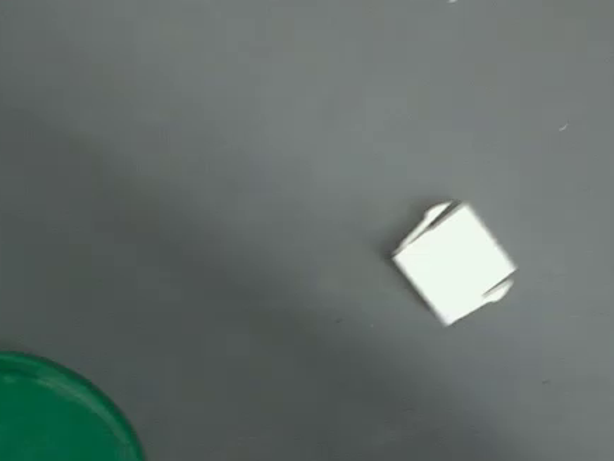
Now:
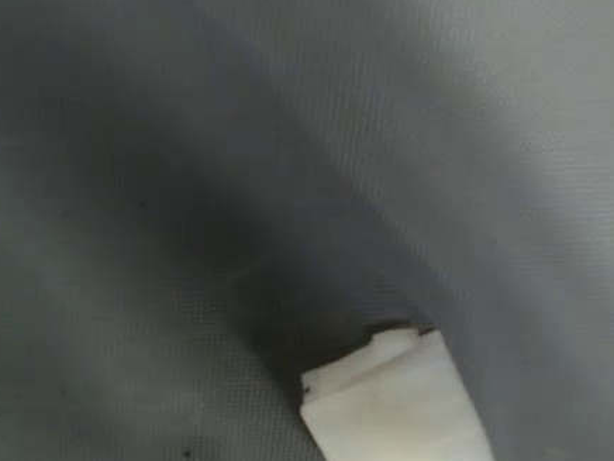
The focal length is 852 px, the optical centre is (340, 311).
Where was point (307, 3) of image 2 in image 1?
[327, 35]
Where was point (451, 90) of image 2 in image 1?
[413, 60]
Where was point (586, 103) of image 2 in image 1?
[490, 47]
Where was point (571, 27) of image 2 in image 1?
[467, 10]
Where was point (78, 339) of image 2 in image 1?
[244, 254]
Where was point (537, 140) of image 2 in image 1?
[469, 74]
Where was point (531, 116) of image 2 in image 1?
[462, 62]
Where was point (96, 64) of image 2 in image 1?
[228, 95]
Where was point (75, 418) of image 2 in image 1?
[251, 306]
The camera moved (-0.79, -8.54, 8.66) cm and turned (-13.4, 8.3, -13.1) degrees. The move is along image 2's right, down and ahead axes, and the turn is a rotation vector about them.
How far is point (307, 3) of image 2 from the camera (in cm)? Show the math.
Same point in image 1: (327, 35)
Lens distortion: small
Corrected for the turn = (327, 35) rotated by (13.4, -8.3, 13.1) degrees = (290, -220)
Shift in y = -220 - 3 = -223 px
Pixels from centre = -220 - 311 = -531 px
Depth = (focal length · move down - pixels from centre · move ahead) / shift = (852 · (-8.54) - (-531) · 8.66) / (-223) = (-7276.08 - (-4598.46)) / (-223) = -2677.62 / (-223) = 12.0 cm
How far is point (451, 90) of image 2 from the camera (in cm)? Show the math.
Same point in image 1: (413, 60)
Lens distortion: small
Corrected for the turn = (413, 60) rotated by (13.4, -8.3, 13.1) degrees = (376, -161)
Shift in y = -161 - 90 = -251 px
Pixels from centre = -161 - 311 = -472 px
Depth = (focal length · move down - pixels from centre · move ahead) / shift = (852 · (-8.54) - (-472) · 8.66) / (-251) = (-7276.08 - (-4087.52)) / (-251) = -3188.56 / (-251) = 12.7 cm
